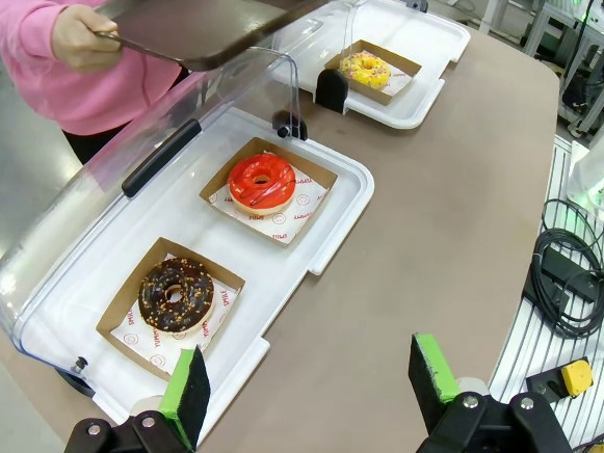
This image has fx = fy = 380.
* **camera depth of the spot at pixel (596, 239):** 66.6 centimeters.
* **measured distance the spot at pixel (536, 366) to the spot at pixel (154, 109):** 70.5 centimeters.
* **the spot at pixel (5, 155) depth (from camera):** 175.9 centimeters.
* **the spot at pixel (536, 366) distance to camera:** 54.4 centimeters.
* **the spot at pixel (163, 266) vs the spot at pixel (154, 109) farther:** The spot at pixel (163, 266).
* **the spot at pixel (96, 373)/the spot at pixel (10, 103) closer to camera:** The spot at pixel (96, 373).
